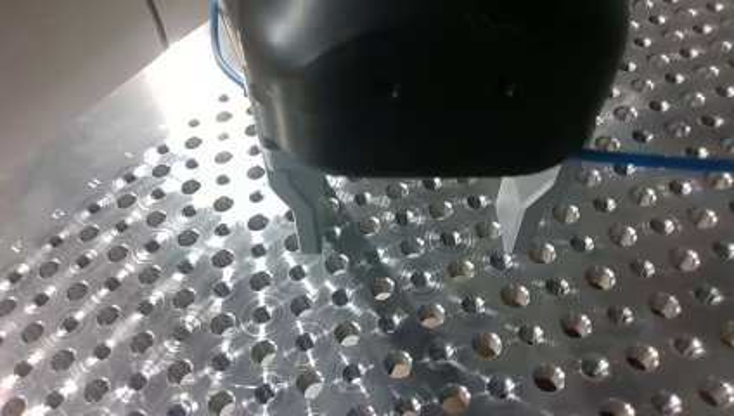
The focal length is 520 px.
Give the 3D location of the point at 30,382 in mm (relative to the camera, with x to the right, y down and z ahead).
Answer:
(-118, 54, 181)

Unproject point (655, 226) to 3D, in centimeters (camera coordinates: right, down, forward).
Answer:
(9.8, 0.1, 18.4)

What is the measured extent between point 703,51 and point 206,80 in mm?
236

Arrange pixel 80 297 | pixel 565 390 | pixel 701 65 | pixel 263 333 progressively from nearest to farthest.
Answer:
1. pixel 565 390
2. pixel 263 333
3. pixel 80 297
4. pixel 701 65

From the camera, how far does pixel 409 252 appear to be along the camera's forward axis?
0.194m

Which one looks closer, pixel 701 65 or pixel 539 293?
pixel 539 293

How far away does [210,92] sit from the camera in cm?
26.7

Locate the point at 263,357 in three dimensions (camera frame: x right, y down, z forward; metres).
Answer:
(-0.036, 0.044, 0.175)

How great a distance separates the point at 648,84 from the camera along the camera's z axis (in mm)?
228

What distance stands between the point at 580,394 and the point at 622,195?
0.078 m

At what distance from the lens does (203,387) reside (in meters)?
0.171

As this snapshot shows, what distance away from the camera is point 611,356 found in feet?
0.520

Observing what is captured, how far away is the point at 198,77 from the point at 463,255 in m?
0.177

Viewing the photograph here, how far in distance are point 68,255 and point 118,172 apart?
4.5 centimetres

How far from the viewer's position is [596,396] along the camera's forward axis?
15.2 centimetres

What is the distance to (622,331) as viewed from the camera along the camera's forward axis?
162 millimetres

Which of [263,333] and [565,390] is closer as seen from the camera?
[565,390]

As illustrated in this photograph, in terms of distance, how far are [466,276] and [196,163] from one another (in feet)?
0.432

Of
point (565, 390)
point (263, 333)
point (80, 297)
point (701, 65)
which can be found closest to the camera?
point (565, 390)

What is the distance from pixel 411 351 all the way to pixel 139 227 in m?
0.125

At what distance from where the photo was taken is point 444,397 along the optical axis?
159mm

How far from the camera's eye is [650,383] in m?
0.152

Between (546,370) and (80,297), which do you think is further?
(80,297)
